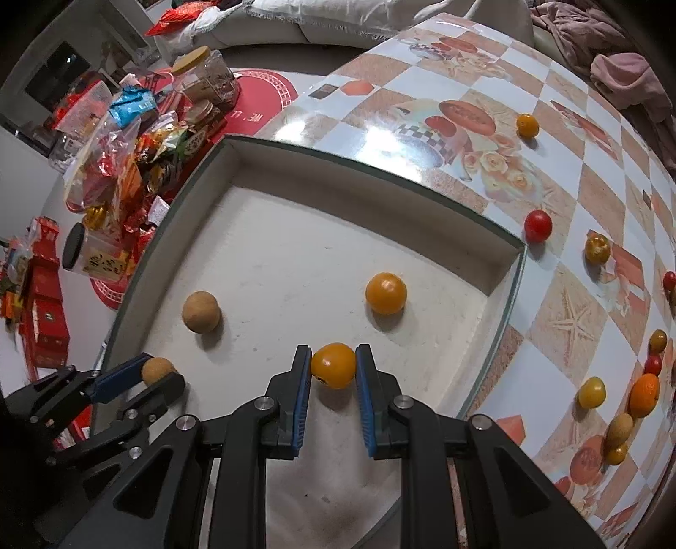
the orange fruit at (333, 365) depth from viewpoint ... 11.3 centimetres
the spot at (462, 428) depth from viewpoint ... 6.6 centimetres
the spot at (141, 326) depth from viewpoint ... 16.3 centimetres
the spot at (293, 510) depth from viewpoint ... 12.0 centimetres
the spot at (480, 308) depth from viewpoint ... 13.1 centimetres
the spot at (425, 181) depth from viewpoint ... 15.6 centimetres
